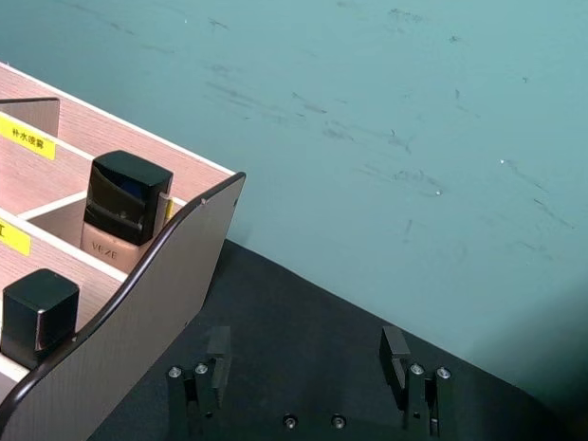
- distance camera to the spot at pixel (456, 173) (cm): 36.7
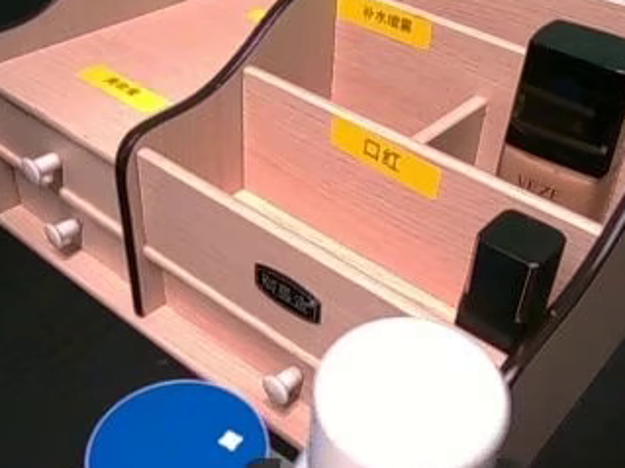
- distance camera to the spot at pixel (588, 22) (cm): 32.4
